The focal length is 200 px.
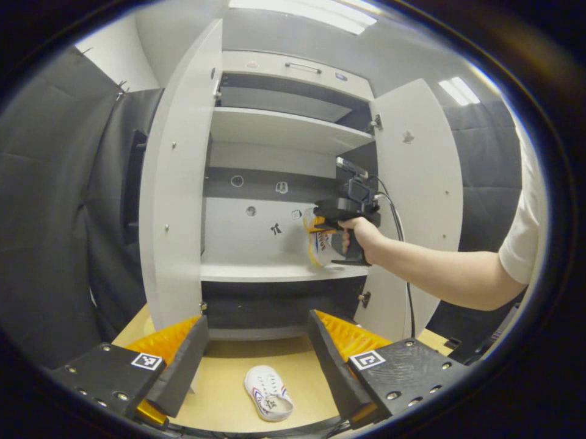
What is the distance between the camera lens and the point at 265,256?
59.2 centimetres

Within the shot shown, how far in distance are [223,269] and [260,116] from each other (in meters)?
0.439

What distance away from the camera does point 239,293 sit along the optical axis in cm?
63.6

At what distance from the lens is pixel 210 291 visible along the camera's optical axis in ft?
1.960

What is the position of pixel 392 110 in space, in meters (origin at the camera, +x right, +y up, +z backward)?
(0.299, 0.340, -0.410)

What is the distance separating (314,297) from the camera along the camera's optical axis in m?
0.688

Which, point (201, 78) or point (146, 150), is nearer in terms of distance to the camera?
point (146, 150)

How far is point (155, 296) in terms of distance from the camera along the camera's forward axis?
0.141m

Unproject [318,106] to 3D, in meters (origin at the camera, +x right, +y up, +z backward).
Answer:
(0.114, 0.457, -0.588)

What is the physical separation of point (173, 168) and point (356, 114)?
64.3cm

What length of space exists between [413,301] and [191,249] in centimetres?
48.9

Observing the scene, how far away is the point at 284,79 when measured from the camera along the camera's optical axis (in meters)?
0.422

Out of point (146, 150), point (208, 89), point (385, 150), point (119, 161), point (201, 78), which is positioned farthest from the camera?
point (119, 161)

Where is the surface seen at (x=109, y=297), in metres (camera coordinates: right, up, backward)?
(-0.867, -0.444, -0.552)

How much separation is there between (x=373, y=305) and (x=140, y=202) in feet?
1.880

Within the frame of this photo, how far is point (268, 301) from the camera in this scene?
0.626 metres

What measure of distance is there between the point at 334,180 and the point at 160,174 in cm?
66.5

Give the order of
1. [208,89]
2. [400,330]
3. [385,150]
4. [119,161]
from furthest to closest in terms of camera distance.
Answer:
1. [119,161]
2. [385,150]
3. [400,330]
4. [208,89]

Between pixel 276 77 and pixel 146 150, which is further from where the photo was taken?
pixel 276 77

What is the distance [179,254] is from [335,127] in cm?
49.6

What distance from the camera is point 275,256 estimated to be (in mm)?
605

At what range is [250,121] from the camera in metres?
0.441
